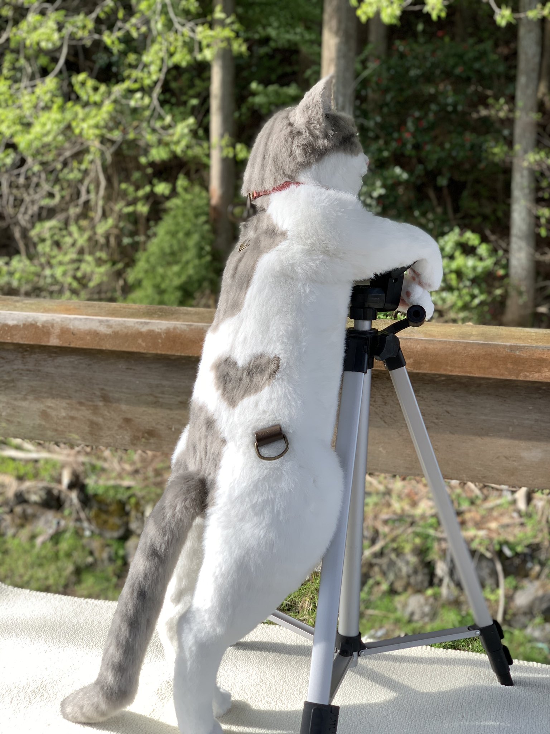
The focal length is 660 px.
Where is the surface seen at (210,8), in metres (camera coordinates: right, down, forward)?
(-0.59, -3.30, 6.04)

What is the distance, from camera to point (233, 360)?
40.3 inches

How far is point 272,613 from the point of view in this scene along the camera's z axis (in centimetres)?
111

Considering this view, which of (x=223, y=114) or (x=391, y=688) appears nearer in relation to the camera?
(x=391, y=688)

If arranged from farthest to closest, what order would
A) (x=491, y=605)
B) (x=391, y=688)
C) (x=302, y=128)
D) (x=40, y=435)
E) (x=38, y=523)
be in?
1. (x=38, y=523)
2. (x=491, y=605)
3. (x=40, y=435)
4. (x=391, y=688)
5. (x=302, y=128)

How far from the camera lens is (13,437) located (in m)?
1.62

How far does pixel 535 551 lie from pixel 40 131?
167 inches

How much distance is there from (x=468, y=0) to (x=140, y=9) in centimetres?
330

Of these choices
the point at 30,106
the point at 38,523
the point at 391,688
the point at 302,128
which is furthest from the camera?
the point at 30,106

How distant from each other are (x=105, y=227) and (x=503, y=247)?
355 cm

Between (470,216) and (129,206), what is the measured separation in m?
3.20

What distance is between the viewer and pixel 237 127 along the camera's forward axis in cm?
670

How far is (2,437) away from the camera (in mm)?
1743

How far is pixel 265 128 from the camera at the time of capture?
1082mm

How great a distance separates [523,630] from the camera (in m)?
2.63

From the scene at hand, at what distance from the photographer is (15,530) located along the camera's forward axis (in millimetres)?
3441

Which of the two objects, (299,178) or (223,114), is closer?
(299,178)

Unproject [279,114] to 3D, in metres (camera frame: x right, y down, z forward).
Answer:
(0.01, -0.42, 1.08)

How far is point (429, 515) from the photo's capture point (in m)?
3.08

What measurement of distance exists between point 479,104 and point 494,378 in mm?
5418

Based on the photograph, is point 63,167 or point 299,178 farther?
point 63,167

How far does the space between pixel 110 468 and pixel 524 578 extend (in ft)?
6.83

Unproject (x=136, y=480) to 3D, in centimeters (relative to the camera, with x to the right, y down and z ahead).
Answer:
(-72, 59, 342)
